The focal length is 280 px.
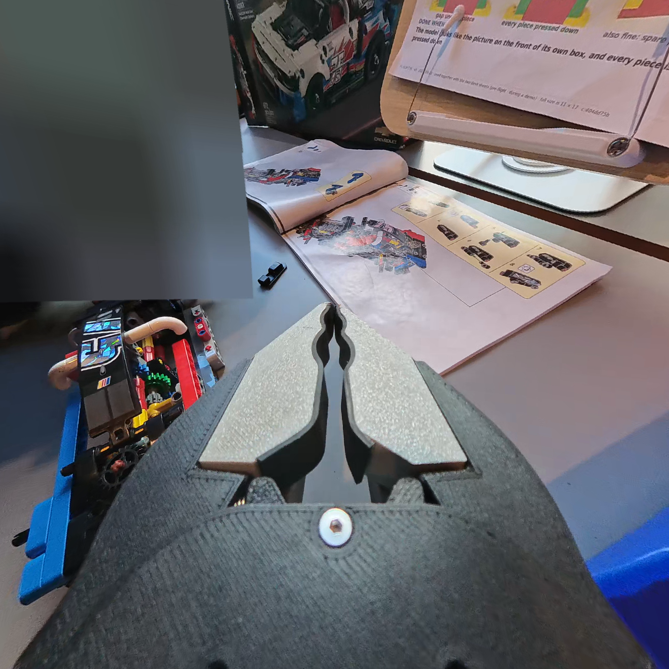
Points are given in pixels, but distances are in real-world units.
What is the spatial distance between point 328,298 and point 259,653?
233mm

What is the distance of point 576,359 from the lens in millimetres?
185

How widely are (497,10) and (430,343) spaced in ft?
1.017

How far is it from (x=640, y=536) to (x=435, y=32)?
432mm

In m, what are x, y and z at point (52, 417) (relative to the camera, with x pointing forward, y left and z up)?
(0.218, 0.219, -0.064)

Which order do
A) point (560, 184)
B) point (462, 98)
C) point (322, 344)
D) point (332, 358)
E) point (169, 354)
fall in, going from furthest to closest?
point (560, 184) > point (462, 98) > point (169, 354) > point (332, 358) > point (322, 344)

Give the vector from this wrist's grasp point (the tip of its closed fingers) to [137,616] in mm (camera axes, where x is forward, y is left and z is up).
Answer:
(-113, 28, -54)

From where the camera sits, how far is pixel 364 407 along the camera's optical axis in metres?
0.078

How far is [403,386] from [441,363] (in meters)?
0.123

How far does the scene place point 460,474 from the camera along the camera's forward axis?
63 mm

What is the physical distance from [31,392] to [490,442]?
0.341 m

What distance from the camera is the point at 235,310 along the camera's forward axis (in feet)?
0.871

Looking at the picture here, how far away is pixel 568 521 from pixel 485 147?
0.308 meters

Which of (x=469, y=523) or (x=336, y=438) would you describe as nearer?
(x=469, y=523)

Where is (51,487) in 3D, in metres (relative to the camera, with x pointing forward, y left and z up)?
(0.183, 0.184, -0.099)

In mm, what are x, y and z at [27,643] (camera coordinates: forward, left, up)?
(135, 148, -149)

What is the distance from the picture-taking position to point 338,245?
0.298 m

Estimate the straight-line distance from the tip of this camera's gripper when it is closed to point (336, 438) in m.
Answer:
0.082

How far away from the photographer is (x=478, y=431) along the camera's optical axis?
0.237 ft

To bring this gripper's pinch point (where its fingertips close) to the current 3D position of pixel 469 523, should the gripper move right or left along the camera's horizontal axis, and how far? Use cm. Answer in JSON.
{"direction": "right", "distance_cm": 2.5}

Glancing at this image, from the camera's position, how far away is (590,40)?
0.214 meters

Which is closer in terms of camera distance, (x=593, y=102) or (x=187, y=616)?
(x=187, y=616)

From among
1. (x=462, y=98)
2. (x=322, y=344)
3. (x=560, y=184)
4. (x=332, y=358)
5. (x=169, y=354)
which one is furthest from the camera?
(x=560, y=184)

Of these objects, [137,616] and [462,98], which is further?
[462,98]

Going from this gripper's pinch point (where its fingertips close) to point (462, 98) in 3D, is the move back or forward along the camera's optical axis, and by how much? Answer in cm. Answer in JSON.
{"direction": "forward", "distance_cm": 13.2}

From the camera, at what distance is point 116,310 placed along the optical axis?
17.8 centimetres

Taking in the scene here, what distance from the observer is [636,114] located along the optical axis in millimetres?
202
